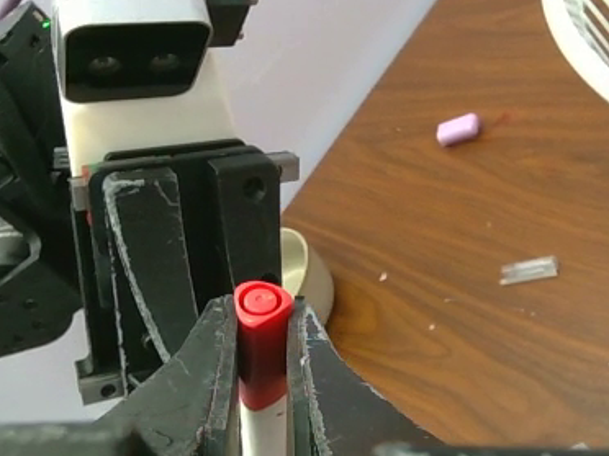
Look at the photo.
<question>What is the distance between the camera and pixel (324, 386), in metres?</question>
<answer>About 0.095 m.</answer>
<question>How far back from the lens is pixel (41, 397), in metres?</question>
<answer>About 0.730 m.</answer>
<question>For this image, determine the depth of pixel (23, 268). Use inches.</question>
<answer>About 11.2 in.</answer>
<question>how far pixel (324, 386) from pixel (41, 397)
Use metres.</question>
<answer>About 0.728 m.</answer>
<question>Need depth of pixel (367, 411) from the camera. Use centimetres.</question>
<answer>About 8.7 cm.</answer>
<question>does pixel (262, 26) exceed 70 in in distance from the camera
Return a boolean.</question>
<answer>False</answer>
